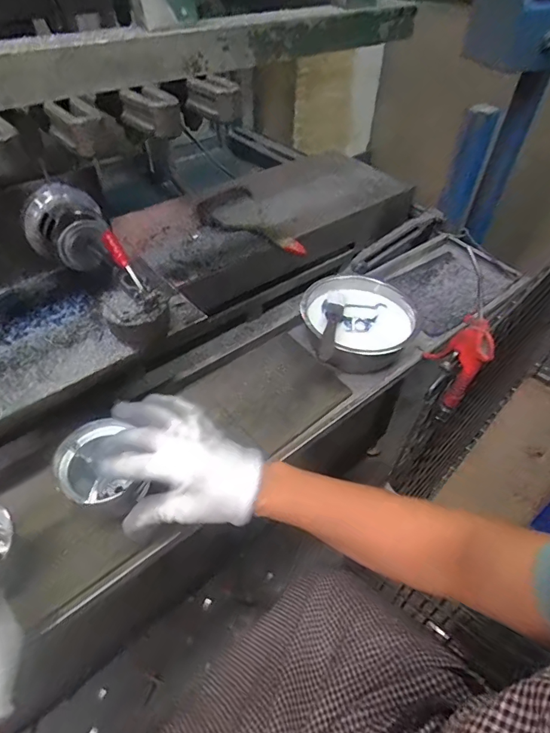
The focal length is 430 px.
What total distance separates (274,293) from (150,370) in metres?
0.266

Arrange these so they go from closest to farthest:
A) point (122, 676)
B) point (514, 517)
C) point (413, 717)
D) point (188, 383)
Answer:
1. point (413, 717)
2. point (188, 383)
3. point (122, 676)
4. point (514, 517)

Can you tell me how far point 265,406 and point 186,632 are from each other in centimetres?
81.9

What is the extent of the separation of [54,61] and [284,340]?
1.396 ft

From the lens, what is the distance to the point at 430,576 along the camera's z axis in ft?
1.267

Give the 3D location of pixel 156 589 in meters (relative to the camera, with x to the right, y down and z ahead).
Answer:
(-0.300, 0.567, 1.102)

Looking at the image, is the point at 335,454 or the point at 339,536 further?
the point at 335,454

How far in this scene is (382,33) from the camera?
501mm

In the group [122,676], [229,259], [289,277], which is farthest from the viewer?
[122,676]

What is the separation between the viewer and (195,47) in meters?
0.391

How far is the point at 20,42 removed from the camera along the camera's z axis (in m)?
0.331

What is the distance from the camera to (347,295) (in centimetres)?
67.2

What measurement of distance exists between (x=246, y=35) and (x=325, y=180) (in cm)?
47.2

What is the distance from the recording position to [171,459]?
385 millimetres

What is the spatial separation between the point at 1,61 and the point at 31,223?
0.794 ft

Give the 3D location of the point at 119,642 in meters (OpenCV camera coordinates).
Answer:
(-0.374, 0.665, 1.044)

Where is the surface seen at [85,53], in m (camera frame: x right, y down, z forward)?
(-0.146, -0.242, 0.334)

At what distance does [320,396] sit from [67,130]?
0.419m

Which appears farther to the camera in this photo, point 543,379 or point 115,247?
point 543,379

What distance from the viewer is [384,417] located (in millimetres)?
1370

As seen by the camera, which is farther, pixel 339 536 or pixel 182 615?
pixel 182 615

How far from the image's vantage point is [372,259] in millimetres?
893

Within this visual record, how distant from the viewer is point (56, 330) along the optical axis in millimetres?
490
